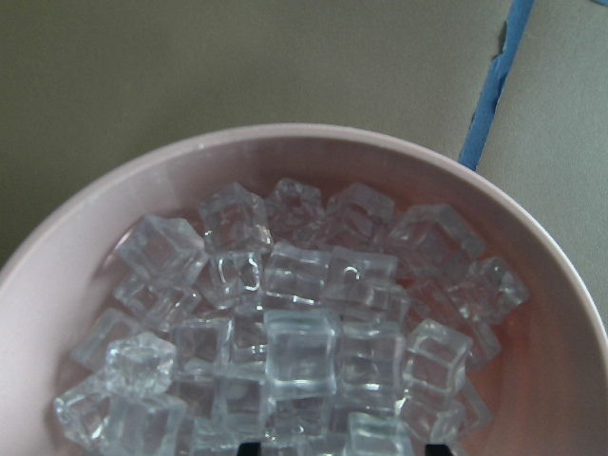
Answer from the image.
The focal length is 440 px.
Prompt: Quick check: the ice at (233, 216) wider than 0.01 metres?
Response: yes

